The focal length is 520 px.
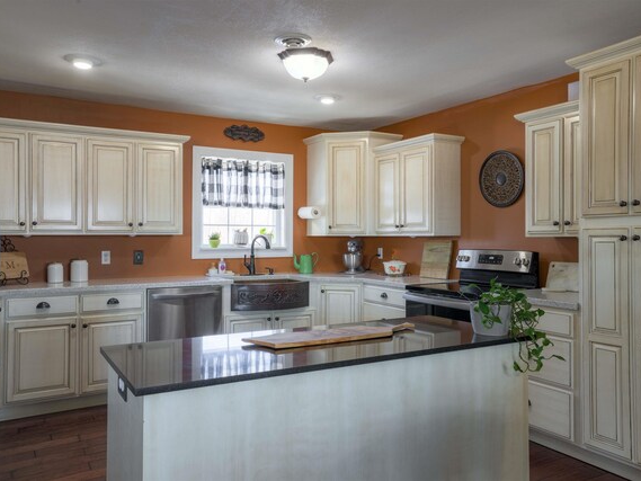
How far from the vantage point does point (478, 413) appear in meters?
2.04

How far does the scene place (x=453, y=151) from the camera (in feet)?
14.9

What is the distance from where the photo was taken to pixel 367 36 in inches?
121

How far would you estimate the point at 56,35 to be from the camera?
3.06m

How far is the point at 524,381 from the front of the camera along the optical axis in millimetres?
2190

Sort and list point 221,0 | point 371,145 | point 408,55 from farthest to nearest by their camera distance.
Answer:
point 371,145 → point 408,55 → point 221,0

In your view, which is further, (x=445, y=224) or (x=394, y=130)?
(x=394, y=130)

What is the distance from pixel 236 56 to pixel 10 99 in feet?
6.70

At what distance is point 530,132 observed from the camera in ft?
11.7

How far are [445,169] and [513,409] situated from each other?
272cm

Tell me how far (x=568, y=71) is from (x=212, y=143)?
3093 millimetres

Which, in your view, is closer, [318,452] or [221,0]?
[318,452]

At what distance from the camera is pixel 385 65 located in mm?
3591

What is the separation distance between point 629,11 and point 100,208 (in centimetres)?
380

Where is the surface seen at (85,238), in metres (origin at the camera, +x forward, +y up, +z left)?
(4.41, 0.02, 1.98)

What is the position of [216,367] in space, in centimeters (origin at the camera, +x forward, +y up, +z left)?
(162, -39, 32)

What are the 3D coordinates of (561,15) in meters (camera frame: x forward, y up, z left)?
(2.77, 1.20, -1.28)

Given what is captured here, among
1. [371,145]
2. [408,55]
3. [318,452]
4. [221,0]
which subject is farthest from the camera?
[371,145]

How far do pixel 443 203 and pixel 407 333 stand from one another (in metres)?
2.54

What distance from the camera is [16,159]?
3850mm

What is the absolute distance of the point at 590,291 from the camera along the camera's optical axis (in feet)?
9.67

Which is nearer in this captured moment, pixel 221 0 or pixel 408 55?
pixel 221 0

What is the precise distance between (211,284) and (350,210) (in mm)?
1585
